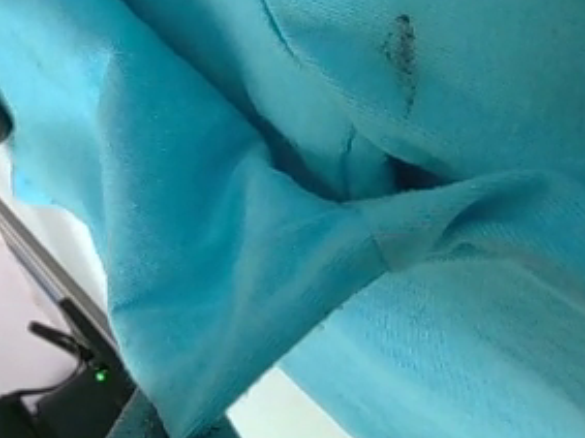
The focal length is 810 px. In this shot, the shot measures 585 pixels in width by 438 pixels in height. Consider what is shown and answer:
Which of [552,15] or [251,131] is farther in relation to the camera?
[251,131]

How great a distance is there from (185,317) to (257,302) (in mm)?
14

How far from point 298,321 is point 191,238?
0.029m

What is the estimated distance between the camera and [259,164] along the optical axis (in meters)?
0.153

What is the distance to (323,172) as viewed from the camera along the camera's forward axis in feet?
0.492

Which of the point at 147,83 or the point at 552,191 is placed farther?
the point at 147,83

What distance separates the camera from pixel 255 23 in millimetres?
155

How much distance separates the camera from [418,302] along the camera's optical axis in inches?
6.13

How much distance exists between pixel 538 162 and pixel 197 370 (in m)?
0.059

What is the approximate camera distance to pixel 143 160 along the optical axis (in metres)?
0.151

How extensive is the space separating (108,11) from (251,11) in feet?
0.116

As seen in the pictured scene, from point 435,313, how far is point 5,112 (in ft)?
0.395

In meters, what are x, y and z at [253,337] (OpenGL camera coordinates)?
(-0.007, -0.019, -0.127)

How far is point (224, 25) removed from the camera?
0.163 metres

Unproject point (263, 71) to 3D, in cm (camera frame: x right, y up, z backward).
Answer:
(-0.6, 2.8, -15.8)

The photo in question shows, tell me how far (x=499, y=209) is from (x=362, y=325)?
60mm

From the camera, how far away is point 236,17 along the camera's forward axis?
0.521 ft

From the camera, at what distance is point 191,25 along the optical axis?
0.171 metres

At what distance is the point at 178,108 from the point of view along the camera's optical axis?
15.8cm

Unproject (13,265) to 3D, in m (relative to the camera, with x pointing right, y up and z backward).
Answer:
(-0.304, -0.051, -0.845)
